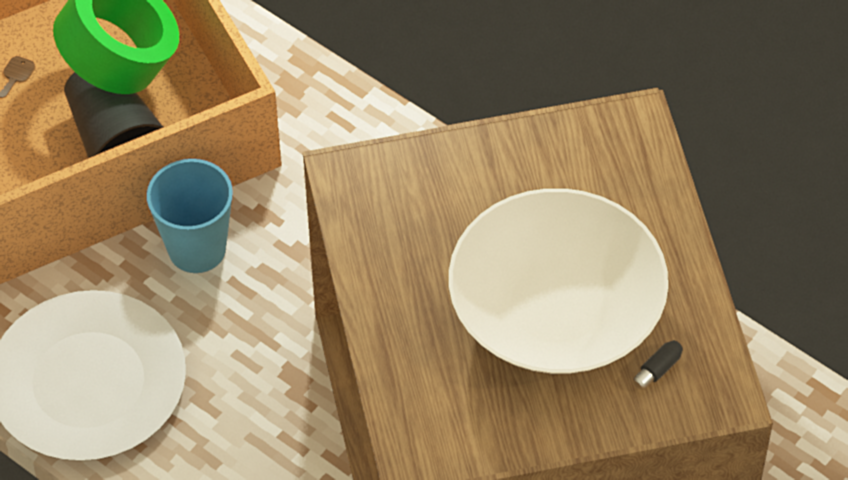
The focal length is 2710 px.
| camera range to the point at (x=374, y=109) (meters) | 2.7 |
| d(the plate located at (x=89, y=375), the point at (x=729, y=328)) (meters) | 0.6 |
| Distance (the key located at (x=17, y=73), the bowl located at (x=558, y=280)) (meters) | 0.7 |
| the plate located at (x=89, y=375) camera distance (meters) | 2.5 |
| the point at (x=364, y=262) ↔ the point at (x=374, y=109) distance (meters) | 0.4 |
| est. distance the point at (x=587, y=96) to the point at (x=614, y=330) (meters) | 1.5 |
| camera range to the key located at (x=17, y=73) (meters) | 2.7 |
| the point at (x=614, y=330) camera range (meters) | 2.2 |
